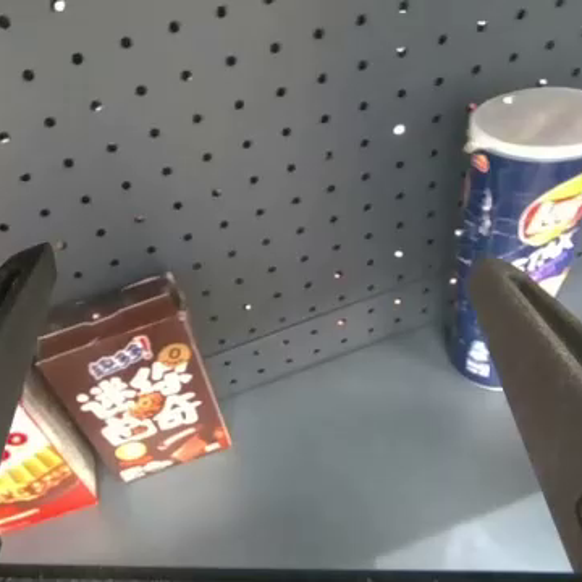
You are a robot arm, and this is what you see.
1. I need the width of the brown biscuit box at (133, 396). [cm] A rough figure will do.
It's about 9 cm across.
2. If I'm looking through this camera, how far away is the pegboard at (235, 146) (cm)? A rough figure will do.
Around 31 cm.
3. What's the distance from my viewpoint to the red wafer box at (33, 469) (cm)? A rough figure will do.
The camera is 35 cm from the red wafer box at (33, 469).
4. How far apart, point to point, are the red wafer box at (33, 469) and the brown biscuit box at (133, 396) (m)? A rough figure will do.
Straight line: 0.08 m.
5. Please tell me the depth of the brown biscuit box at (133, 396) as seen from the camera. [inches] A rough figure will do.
Roughly 14 in.
